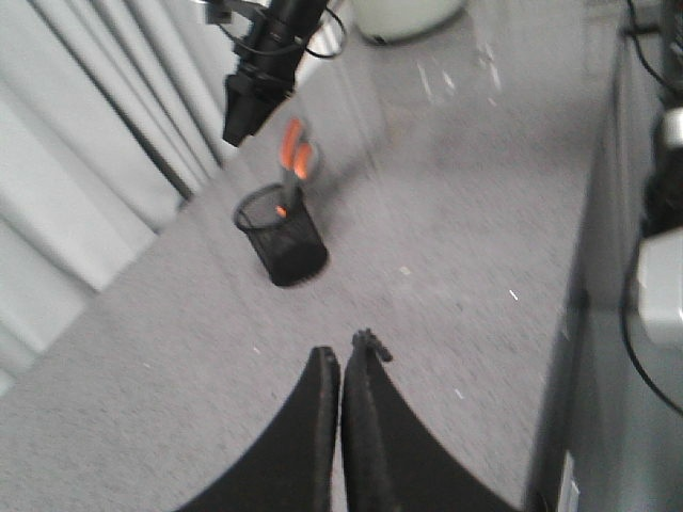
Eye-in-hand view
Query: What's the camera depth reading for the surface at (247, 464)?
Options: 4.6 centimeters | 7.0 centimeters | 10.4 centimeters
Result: 7.0 centimeters
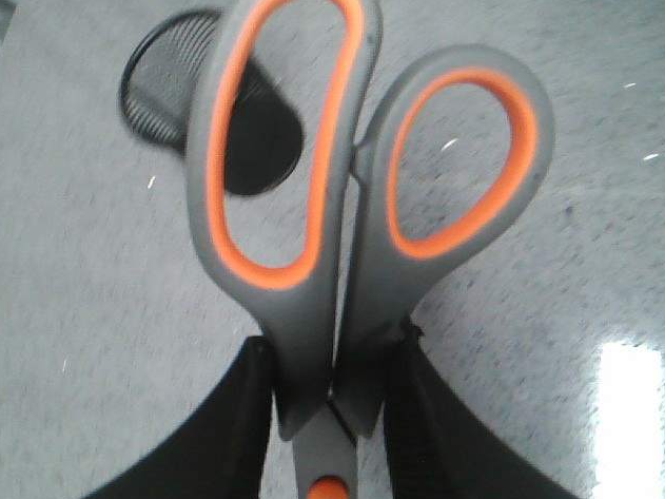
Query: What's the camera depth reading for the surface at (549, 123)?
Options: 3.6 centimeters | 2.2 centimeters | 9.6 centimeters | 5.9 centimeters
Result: 9.6 centimeters
